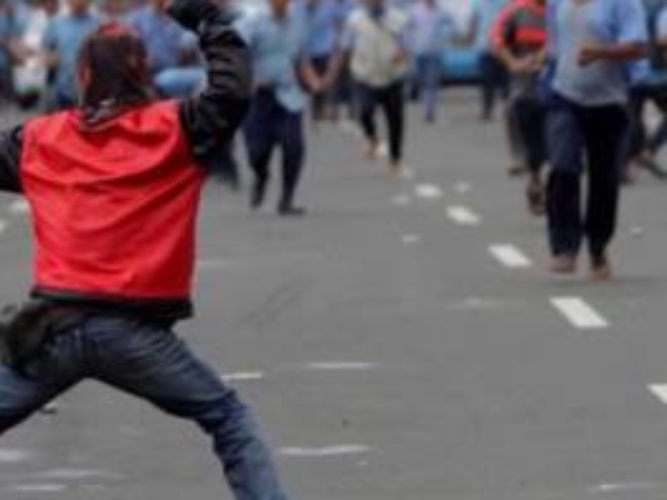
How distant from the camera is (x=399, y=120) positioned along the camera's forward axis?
114 feet

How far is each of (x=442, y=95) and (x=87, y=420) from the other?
1826 inches

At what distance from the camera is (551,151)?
69.2ft

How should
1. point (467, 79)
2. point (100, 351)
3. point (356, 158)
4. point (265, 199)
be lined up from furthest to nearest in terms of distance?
point (467, 79)
point (356, 158)
point (265, 199)
point (100, 351)

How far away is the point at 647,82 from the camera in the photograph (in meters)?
30.8

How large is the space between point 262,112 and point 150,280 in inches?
692

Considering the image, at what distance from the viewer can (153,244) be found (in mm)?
11187

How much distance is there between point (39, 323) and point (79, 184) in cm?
37

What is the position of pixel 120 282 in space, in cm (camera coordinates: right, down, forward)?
(-55, 8, 1116)

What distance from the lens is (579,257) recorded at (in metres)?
23.1

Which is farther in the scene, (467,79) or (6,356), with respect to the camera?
(467,79)

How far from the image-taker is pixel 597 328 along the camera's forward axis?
60.4ft

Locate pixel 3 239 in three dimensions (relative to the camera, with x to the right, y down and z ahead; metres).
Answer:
(-2.03, -0.06, 26.85)

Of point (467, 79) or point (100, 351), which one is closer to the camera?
point (100, 351)

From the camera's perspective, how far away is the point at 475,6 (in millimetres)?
50481

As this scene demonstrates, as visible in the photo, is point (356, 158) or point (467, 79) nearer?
point (356, 158)

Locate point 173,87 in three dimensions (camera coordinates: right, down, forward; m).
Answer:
(-1.08, -1.09, 29.29)

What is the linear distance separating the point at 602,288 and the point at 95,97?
32.2ft

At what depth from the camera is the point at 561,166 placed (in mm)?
21023

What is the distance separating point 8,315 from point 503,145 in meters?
29.3

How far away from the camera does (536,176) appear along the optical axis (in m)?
27.1

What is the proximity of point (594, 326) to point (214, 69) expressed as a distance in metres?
7.64

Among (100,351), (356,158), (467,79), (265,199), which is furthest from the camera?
(467,79)
